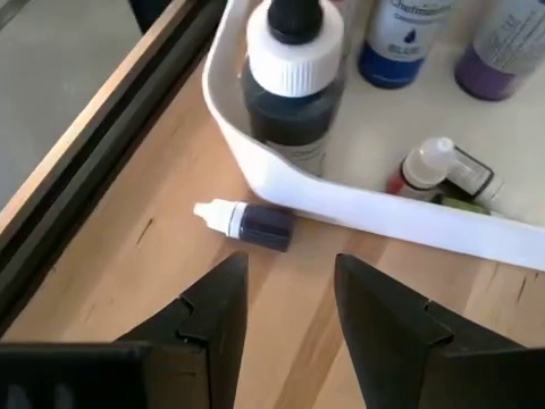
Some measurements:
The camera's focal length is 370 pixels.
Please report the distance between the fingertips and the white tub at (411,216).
6 centimetres.
